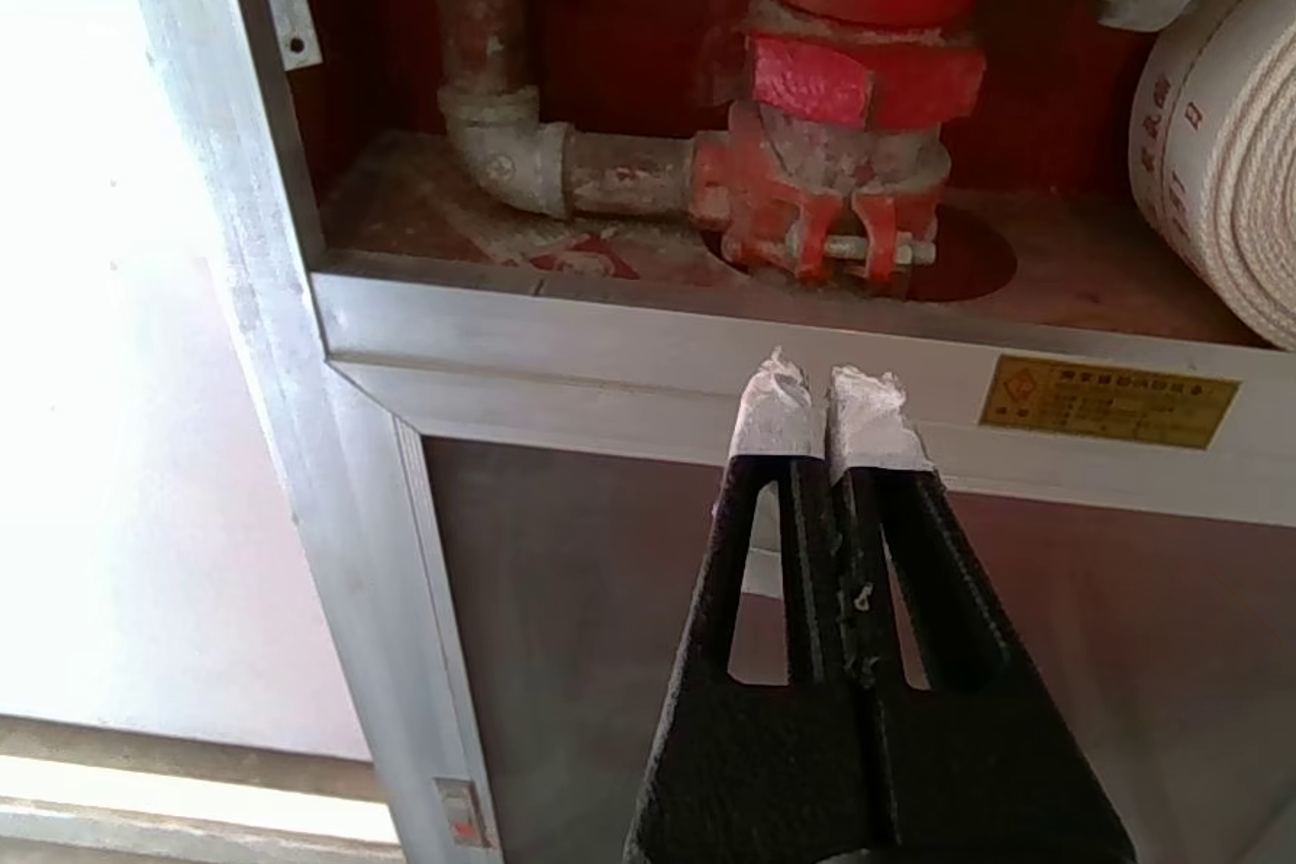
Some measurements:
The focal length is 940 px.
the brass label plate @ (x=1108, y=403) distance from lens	37 centimetres
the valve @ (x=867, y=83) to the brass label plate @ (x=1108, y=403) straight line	15 centimetres
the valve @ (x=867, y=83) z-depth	34 centimetres
